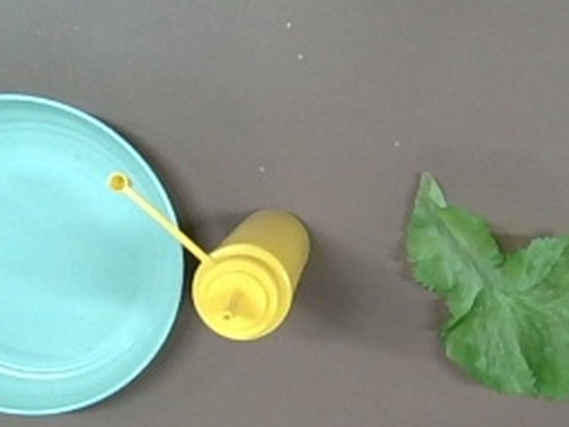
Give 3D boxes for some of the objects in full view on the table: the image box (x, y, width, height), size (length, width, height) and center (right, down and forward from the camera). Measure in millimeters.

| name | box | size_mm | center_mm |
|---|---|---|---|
| yellow cup with straw | [107, 172, 203, 168] | [98, 49, 170] | [-35, 16, 478] |

